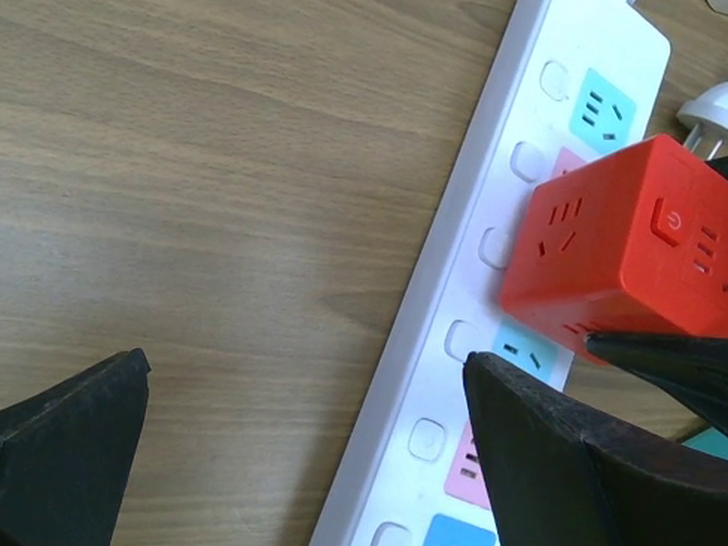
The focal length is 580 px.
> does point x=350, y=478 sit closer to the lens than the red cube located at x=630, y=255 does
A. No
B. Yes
A.
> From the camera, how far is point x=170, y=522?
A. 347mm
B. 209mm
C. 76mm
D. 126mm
B.
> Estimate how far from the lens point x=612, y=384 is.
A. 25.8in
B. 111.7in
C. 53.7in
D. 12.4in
D.
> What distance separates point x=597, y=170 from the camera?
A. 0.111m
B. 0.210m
B.
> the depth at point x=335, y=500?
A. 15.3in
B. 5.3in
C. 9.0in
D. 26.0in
C.
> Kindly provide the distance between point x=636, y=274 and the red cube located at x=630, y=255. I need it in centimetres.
0.6cm.
